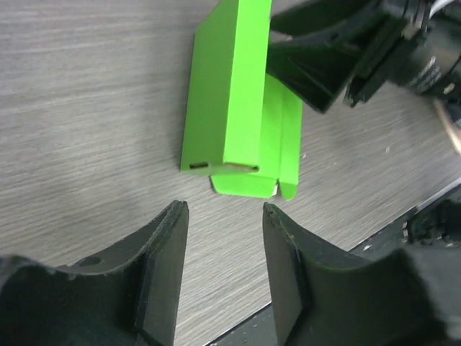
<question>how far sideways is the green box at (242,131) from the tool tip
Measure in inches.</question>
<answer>Right 0.4in</answer>
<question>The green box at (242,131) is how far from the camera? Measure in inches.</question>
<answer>6.9in</answer>
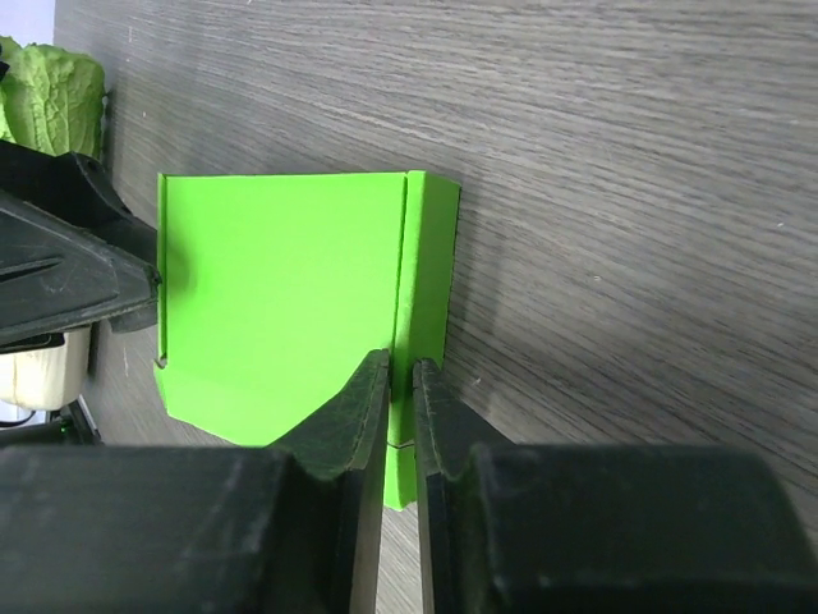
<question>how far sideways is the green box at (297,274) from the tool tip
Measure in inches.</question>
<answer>Left 1.4in</answer>
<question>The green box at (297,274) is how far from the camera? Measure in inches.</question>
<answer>6.6in</answer>
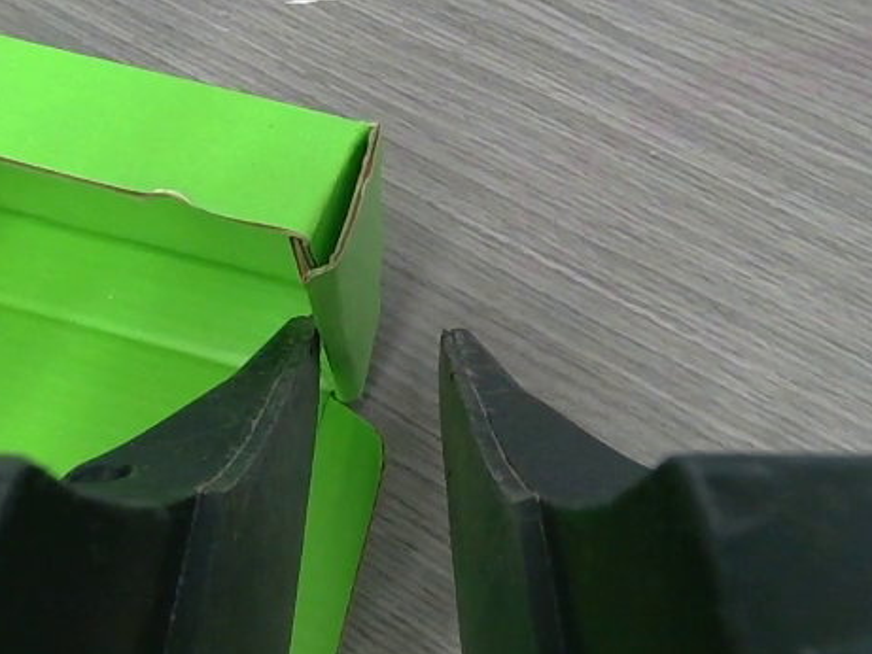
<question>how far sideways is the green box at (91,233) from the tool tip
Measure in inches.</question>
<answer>Left 2.8in</answer>
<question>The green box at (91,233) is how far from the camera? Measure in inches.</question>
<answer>7.3in</answer>
